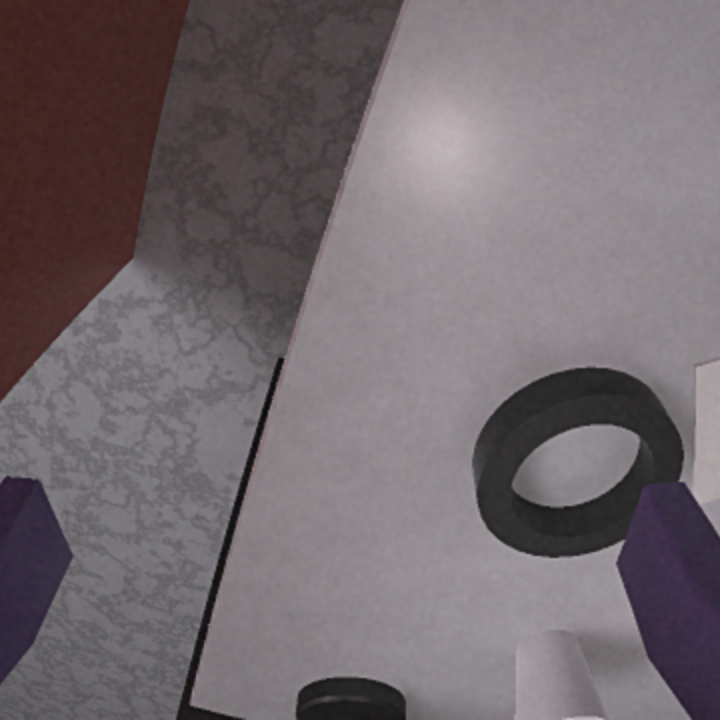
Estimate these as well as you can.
The sideways correction needed to align the end effector with the roll of tape at pixel (x=555, y=415) is 9 cm right.
The gripper, to aim squarely at the cup at pixel (x=555, y=681), must move in the image down.
According to the wrist camera, point (x=649, y=25) sits relative to the claw's center line at 9 cm up.
The Euclidean distance from the gripper fingertips to point (x=523, y=567) is 29 cm.
Laterally, the cup at pixel (x=555, y=681) lies away from the gripper tips by 13 cm right.
